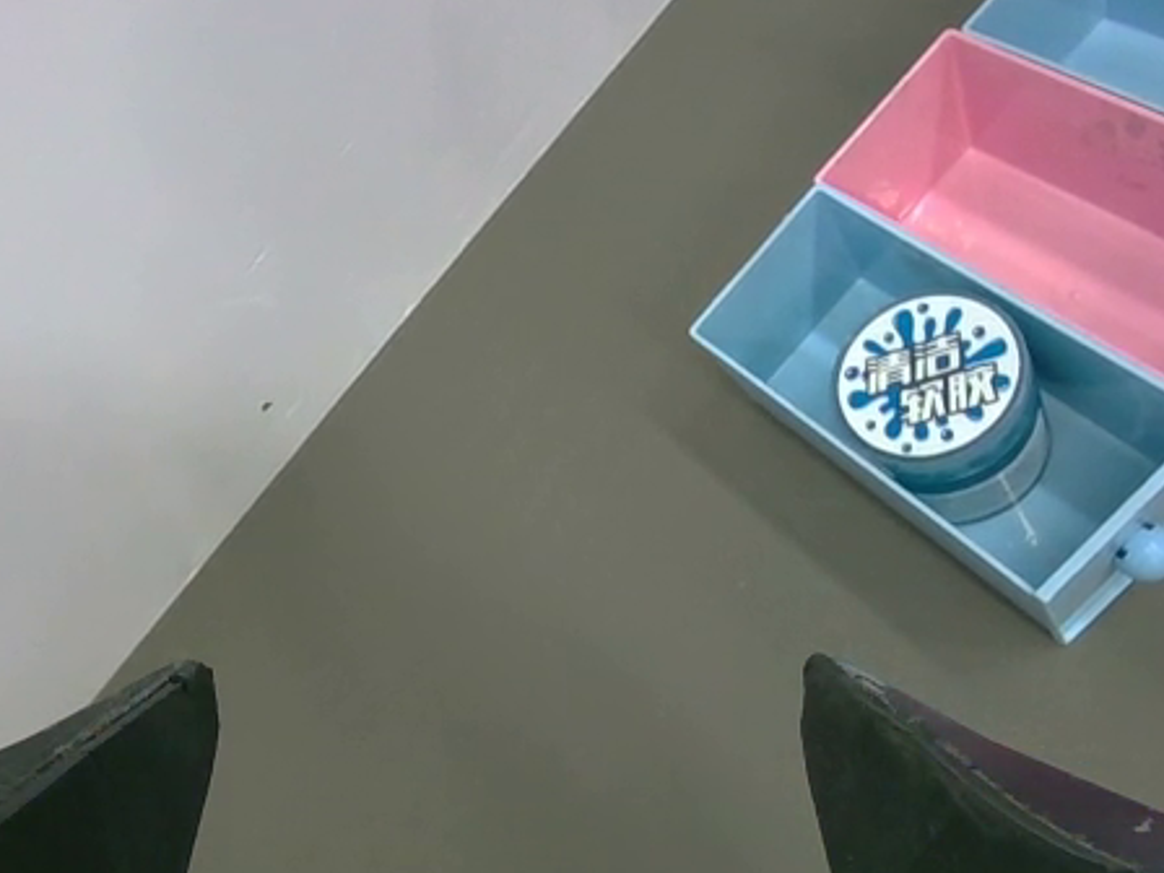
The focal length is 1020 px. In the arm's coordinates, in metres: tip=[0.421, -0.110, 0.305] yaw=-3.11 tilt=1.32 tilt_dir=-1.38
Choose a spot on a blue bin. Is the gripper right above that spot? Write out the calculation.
Blue bin: pixel (1139, 450)
Going straight down, the gripper lands at: (906, 867)
Gap right in the image ~ 0.102 m
Gap up in the image ~ 0.135 m
Image right, in the arm's axes = (cos(yaw), sin(yaw)) = (cos(-3.11), sin(-3.11)) = (-1.000, -0.032)
Image up, in the arm's axes = (-sin(yaw), cos(yaw)) = (0.032, -1.000)
Move = gap right * image right + gap up * image up = 0.102 * (-1.000, -0.032) + 0.135 * (0.032, -1.000) = (-0.098, -0.138) m
Goal = tip + move = (0.421, -0.110) + (-0.098, -0.138) = (0.323, -0.248) m
Length of the move = sqrt((-0.098)**2 + (-0.138)**2) = 0.169 m
Lined up (within 0.02 m)? 0.169 >= 0.02, so no
